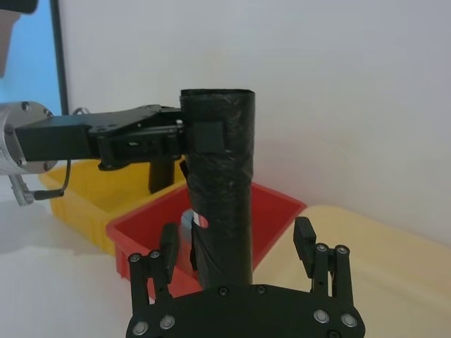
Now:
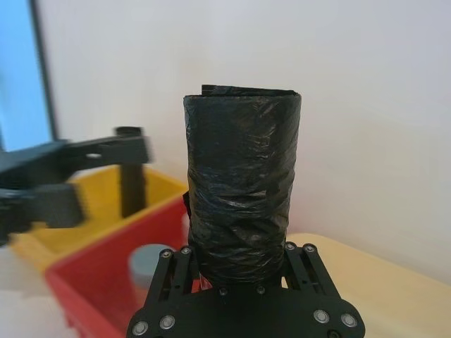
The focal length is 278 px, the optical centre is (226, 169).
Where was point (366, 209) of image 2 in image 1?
[378, 183]
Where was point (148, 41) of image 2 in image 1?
[176, 26]
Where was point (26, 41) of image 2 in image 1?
[39, 21]
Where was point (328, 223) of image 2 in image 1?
[343, 196]
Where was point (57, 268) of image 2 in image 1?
[115, 223]
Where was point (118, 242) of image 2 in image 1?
[160, 207]
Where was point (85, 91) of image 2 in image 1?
[103, 73]
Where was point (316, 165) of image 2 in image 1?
[335, 144]
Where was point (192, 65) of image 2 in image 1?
[220, 50]
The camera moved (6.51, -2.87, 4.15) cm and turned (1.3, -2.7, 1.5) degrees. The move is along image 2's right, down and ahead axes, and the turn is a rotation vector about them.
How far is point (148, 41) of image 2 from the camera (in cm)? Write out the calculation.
In image 1: (176, 26)
Lens distortion: small
Without the rotation = (176, 26) rotated by (-1.3, 2.7, -1.5) degrees = (186, 36)
Parallax in x = 186 − 148 = 38 px
Pixels from centre = 186 − 226 = -40 px
Depth = (focal length × move right − pixels from centre × move ahead) / parallax = (278 × 6.51 − (-40) × 4.15) / 38 = (1809.78 − (-166)) / 38 = 1975.78 / 38 = 52.0 cm
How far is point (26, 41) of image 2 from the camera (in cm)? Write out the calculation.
In image 1: (39, 21)
Lens distortion: small
Without the rotation = (39, 21) rotated by (-1.3, 2.7, -1.5) degrees = (56, 38)
Parallax in x = 56 − 26 = 30 px
Pixels from centre = 56 − 226 = -170 px
Depth = (focal length × move right − pixels from centre × move ahead) / parallax = (278 × 6.51 − (-170) × 4.15) / 30 = (1809.78 − (-705.5)) / 30 = 2515.28 / 30 = 83.8 cm
